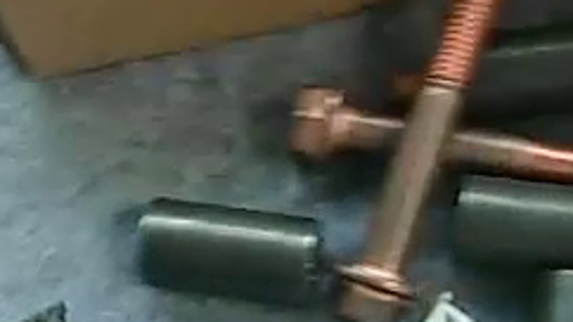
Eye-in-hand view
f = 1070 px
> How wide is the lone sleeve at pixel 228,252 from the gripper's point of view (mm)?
18mm
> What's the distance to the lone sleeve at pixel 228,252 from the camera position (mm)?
202mm
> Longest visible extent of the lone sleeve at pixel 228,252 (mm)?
37mm
